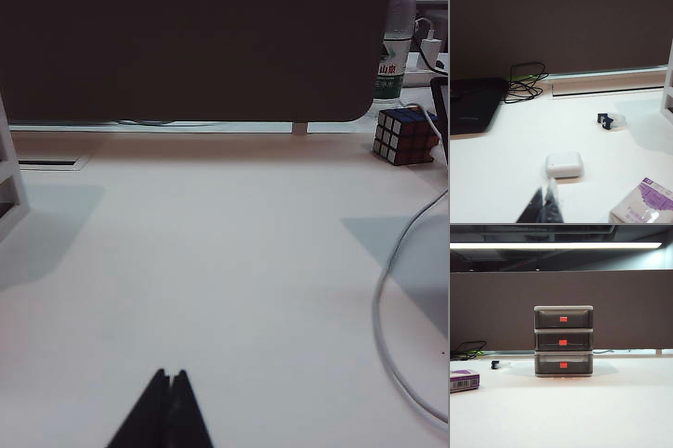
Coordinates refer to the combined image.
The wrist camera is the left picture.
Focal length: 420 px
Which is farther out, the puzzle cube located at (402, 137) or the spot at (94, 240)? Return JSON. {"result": "puzzle cube located at (402, 137)"}
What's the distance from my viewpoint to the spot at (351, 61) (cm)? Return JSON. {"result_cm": 59.0}
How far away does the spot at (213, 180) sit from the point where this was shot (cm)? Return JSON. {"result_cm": 54.4}
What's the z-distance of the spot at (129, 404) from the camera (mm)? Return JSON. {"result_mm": 262}
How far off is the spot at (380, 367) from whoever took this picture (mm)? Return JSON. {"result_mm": 292}
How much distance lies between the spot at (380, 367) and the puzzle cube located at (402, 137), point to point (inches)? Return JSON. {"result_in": 14.2}
